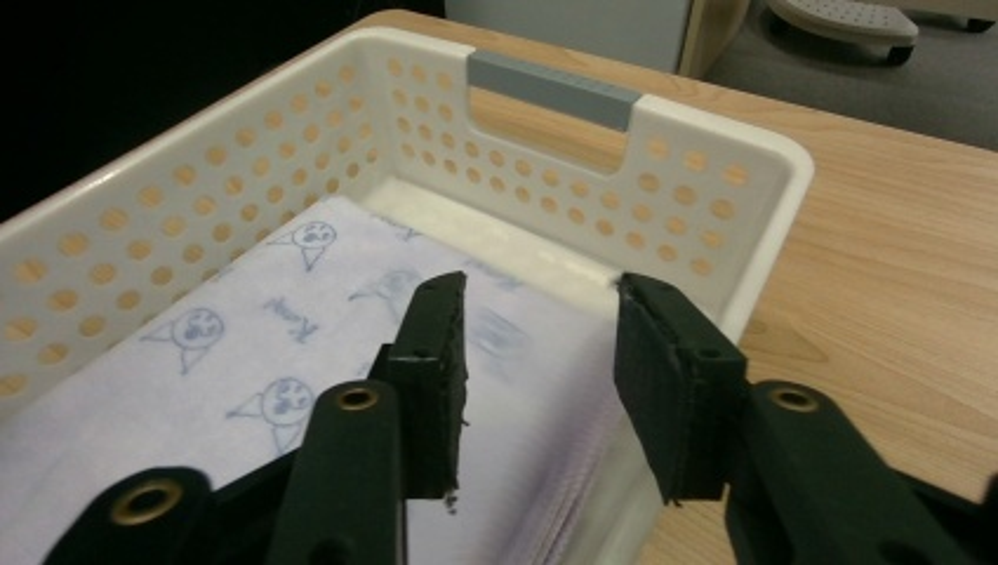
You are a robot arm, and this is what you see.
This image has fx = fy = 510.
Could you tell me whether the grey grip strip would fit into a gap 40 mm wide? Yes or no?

yes

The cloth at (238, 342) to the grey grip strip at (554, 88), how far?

roughly 156 mm

